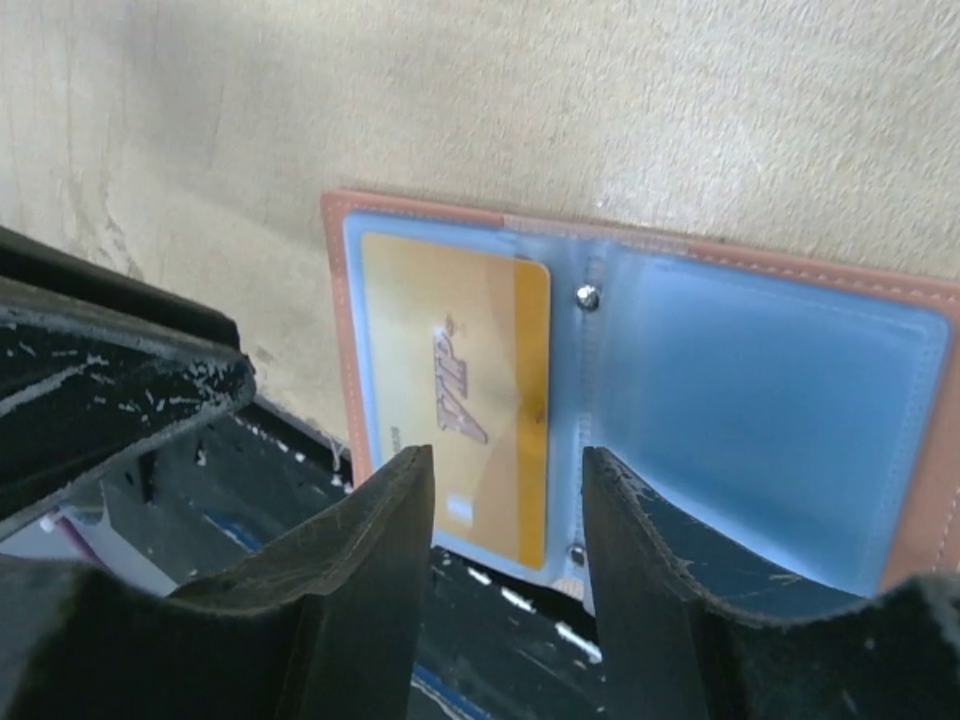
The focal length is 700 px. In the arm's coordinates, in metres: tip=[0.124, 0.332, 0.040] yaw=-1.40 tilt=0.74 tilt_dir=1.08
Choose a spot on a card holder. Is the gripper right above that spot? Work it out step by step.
Card holder: pixel (757, 383)
Going straight down, the gripper lands at: (558, 429)
Error right in the picture ≈ 0.042 m
Error up in the picture ≈ 0.022 m
Picture right, in the arm's axes = (cos(yaw), sin(yaw)) = (cos(-1.40), sin(-1.40)) = (0.170, -0.985)
Picture up, in the arm's axes = (-sin(yaw), cos(yaw)) = (0.985, 0.170)
Move = error right · picture right + error up · picture up = 0.042 · (0.170, -0.985) + 0.022 · (0.985, 0.170) = (0.029, -0.038) m
Target = tip + move = (0.124, 0.332) + (0.029, -0.038) = (0.153, 0.294) m
Distance to move = √(0.029² + (-0.038)²) = 0.048 m
Lined up (within 0.02 m)? 0.048 ≥ 0.02, so no
